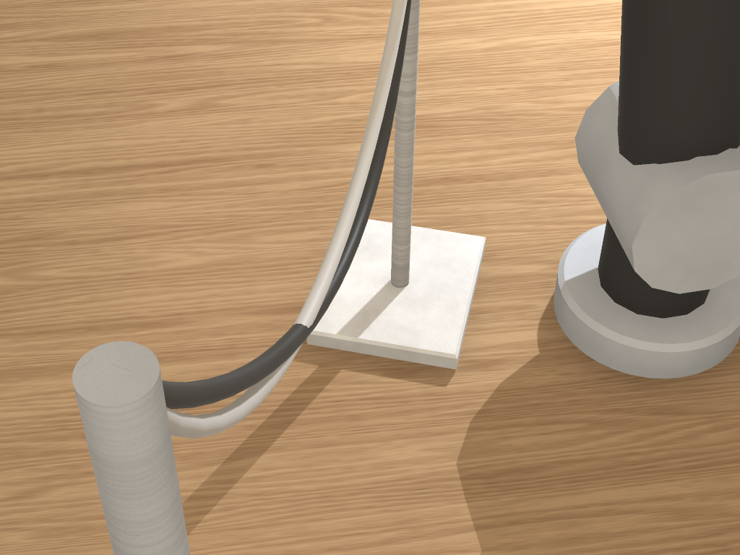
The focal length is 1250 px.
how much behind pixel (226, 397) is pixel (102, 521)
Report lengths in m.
approx. 0.323 meters
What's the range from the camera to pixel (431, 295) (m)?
approx. 0.909 meters
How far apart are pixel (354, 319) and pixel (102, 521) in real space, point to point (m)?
approx. 0.226 meters
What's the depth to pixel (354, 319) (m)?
approx. 0.891 meters
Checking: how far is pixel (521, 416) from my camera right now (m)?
approx. 0.847 meters
